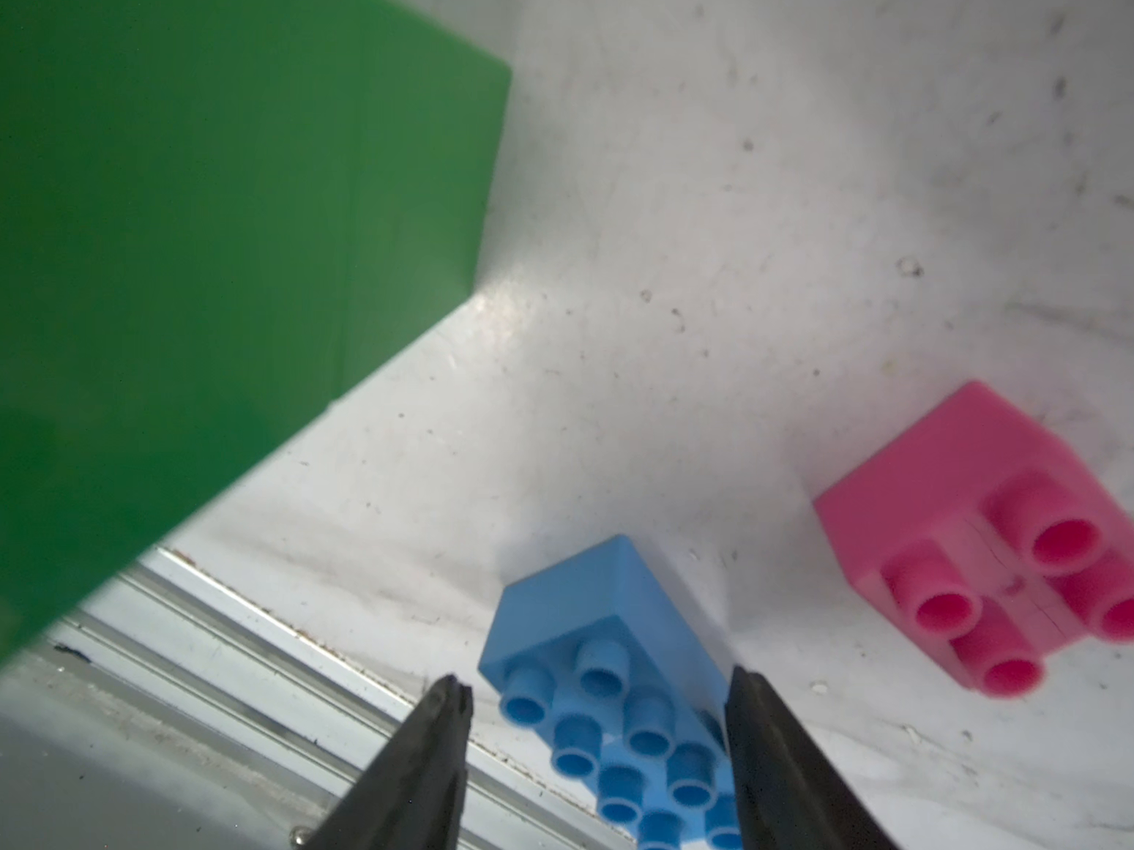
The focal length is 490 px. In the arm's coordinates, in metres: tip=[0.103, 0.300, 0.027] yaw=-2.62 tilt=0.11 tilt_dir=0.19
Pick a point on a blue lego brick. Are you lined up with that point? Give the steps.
Blue lego brick: at (600, 670)
Where the gripper would land: (601, 703)
Gap right in the picture ≈ 0.000 m
Gap up in the picture ≈ 0.012 m
Picture right, in the arm's axes = (cos(yaw), sin(yaw)) = (cos(-2.62), sin(-2.62)) = (-0.867, -0.498)
Picture up, in the arm's axes = (-sin(yaw), cos(yaw)) = (0.498, -0.867)
Move = gap right × picture right + gap up × picture up = 0.000 × (-0.867, -0.498) + 0.012 × (0.498, -0.867) = (0.006, -0.010) m
Target = tip + move = (0.103, 0.300) + (0.006, -0.010) = (0.109, 0.290) m
Distance to move = √(0.006² + (-0.010)²) = 0.012 m
Lined up (within 0.02 m)? 0.012 < 0.02, so yes
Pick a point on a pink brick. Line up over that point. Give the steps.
Pink brick: at (986, 542)
Where the gripper would land: (601, 703)
Gap right in the picture ≈ 0.054 m
Gap up in the picture ≈ 0.043 m
Picture right, in the arm's axes = (cos(yaw), sin(yaw)) = (cos(-2.62), sin(-2.62)) = (-0.867, -0.498)
Picture up, in the arm's axes = (-sin(yaw), cos(yaw)) = (0.498, -0.867)
Move = gap right × picture right + gap up × picture up = 0.054 × (-0.867, -0.498) + 0.043 × (0.498, -0.867) = (-0.025, -0.064) m
Target = tip + move = (0.103, 0.300) + (-0.025, -0.064) = (0.078, 0.236) m
Distance to move = √((-0.025)² + (-0.064)²) = 0.069 m
Already lined up (within 0.02 m)? 0.069 ≥ 0.02, so no
